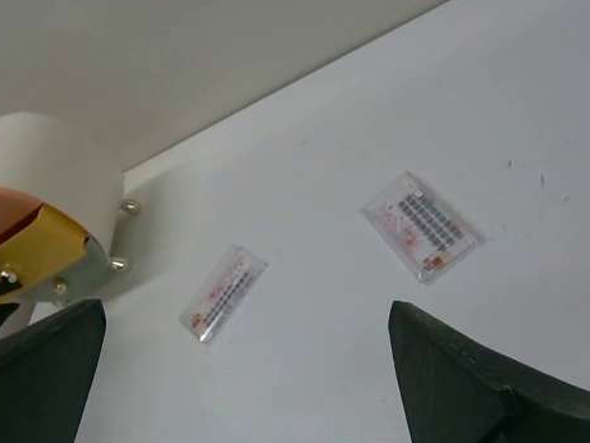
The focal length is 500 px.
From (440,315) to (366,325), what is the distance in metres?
0.069

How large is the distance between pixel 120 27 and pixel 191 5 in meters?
0.113

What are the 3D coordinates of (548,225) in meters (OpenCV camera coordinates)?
(0.204, 0.004, 0.417)

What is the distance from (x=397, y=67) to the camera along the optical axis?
0.646 metres

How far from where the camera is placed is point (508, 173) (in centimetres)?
46.5

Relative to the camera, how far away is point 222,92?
0.801 metres

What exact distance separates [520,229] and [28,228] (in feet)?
1.850

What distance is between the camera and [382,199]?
21.11 inches

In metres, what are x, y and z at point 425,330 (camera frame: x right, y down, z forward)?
(0.030, 0.026, 0.118)

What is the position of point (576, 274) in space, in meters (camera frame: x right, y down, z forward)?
(0.209, 0.040, 0.383)

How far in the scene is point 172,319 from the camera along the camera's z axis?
0.629 metres

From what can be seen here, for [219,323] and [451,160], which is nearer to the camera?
[451,160]

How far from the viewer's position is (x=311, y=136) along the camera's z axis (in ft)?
2.198

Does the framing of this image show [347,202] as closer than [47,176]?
Yes

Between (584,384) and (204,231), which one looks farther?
(204,231)

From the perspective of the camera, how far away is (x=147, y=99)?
81.8 cm

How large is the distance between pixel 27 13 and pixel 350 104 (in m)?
0.474

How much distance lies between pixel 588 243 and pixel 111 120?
73.9 centimetres

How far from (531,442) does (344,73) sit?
0.678 m

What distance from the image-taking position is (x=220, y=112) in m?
0.834

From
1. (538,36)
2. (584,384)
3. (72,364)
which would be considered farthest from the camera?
(538,36)

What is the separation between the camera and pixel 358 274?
0.498 metres

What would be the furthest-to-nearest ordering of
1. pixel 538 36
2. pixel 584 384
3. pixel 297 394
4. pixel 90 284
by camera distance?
pixel 90 284
pixel 538 36
pixel 297 394
pixel 584 384
